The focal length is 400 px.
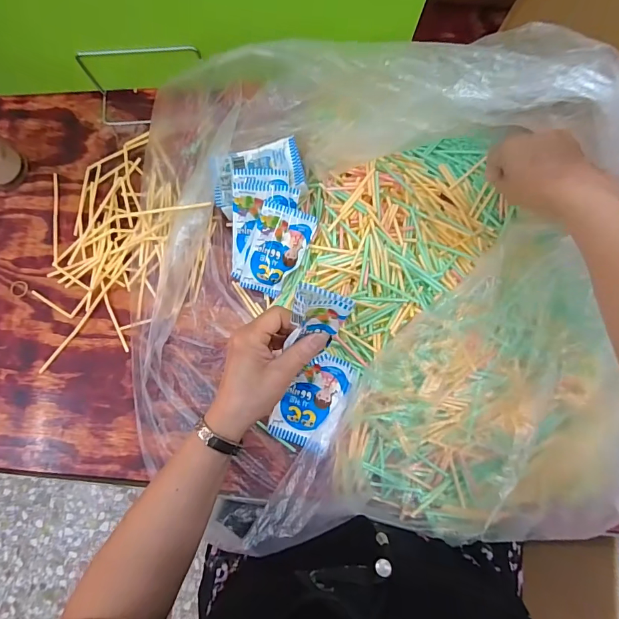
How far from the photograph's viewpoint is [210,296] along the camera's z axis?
1.582ft

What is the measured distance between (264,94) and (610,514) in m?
0.533

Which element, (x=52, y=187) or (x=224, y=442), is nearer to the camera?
(x=224, y=442)

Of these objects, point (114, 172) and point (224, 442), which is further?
point (114, 172)

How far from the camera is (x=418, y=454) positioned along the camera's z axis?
0.448 metres

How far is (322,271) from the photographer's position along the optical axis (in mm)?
457

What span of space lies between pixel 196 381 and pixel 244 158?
0.276 meters

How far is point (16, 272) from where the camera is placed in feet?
1.591

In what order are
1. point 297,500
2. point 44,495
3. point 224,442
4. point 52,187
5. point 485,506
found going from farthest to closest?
point 44,495
point 52,187
point 485,506
point 297,500
point 224,442

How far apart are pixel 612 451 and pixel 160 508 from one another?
397mm

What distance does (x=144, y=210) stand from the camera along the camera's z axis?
1.575 feet

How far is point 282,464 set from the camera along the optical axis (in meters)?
0.460

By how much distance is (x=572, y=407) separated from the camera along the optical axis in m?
0.425

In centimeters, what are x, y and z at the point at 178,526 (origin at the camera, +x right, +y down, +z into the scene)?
(-11.1, 18.2, 33.0)

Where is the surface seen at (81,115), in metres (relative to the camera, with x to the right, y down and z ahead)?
(-0.306, -0.261, 0.510)

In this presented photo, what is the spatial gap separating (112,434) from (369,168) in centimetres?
43.3

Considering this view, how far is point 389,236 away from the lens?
1.488 feet

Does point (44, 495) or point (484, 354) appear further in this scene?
point (44, 495)

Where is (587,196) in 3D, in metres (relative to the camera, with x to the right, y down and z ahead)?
(0.214, -0.089, 0.329)

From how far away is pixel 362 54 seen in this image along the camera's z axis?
32.3 cm

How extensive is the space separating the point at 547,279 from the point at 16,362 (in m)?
0.619

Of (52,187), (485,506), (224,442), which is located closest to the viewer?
(224,442)

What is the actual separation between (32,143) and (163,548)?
1.703 ft
